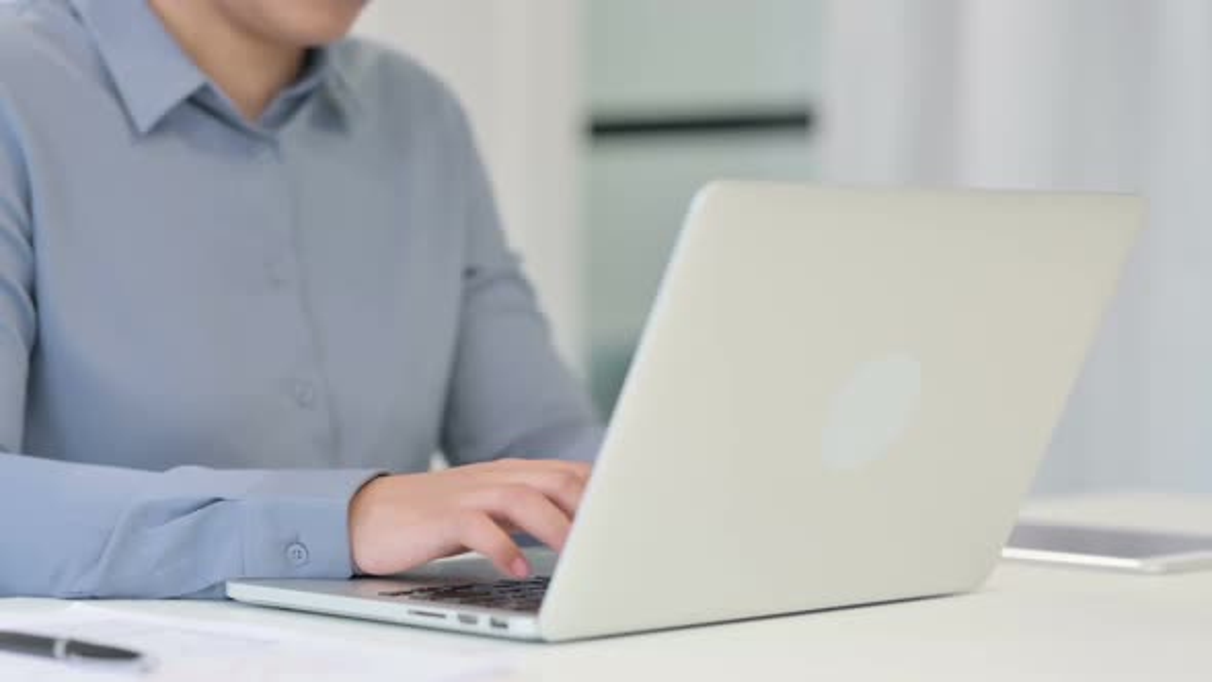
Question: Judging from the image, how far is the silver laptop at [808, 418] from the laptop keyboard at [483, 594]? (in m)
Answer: roughly 0.18 m

